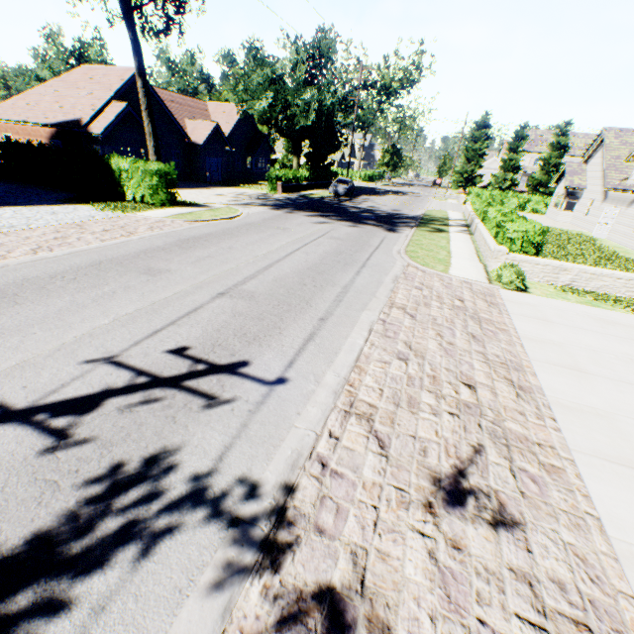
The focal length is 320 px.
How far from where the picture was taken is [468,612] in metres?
2.62

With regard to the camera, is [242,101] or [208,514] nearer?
[208,514]

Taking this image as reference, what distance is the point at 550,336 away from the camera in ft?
25.1

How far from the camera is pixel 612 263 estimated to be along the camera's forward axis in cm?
1561

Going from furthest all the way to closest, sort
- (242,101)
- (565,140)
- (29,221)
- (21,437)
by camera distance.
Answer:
(565,140), (242,101), (29,221), (21,437)

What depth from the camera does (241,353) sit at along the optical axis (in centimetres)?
569

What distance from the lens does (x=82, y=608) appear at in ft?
7.98

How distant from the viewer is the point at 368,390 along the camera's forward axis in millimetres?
5086

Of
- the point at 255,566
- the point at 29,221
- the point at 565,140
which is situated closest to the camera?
the point at 255,566

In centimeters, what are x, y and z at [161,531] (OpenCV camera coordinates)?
(-145, 201, 297)

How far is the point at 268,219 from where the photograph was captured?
56.9 feet

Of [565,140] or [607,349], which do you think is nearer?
[607,349]

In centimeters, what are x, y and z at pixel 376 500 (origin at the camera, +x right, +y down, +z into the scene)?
(65, 198, 342)

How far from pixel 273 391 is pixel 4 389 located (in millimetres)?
3671

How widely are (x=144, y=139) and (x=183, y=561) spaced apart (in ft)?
96.2

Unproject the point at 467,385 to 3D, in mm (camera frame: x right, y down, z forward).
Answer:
(2574, 1181, 5438)

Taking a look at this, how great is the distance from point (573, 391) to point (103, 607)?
23.2ft

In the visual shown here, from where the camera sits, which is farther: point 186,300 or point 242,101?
point 242,101

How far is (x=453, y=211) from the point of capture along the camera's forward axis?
29.6 meters

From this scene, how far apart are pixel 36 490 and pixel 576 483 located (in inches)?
240

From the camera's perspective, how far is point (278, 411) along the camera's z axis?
176 inches

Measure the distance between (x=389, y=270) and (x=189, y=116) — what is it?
32.6 metres

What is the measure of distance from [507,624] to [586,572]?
1118 mm
